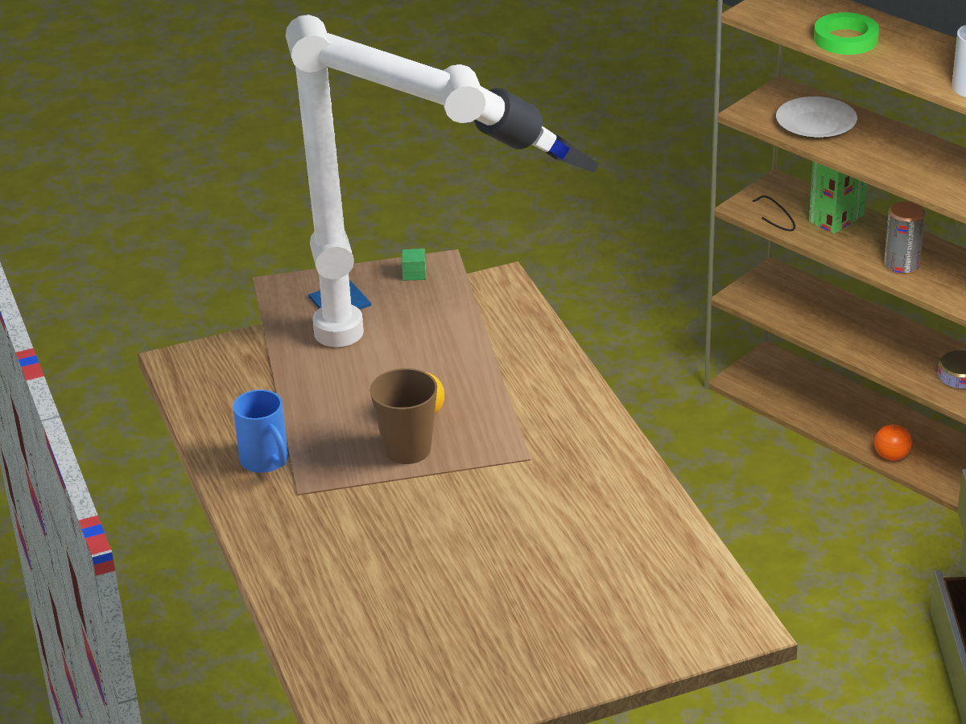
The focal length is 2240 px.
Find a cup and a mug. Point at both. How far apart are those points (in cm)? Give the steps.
Cup: at (405, 413), depth ≈ 291.9 cm
Mug: at (260, 430), depth ≈ 294.3 cm
Gap across the image ≈ 19.3 cm
Depth gap = 294.3 − 291.9 = 2.4 cm
Total distance = √(gap across the image² + depth gap²) = √(19.3² + 2.4²) = 19.4 cm
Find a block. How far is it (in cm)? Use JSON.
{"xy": [414, 264], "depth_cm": 331.8}
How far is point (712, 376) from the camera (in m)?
4.633
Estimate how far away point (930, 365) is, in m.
4.265
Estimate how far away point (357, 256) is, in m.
5.036
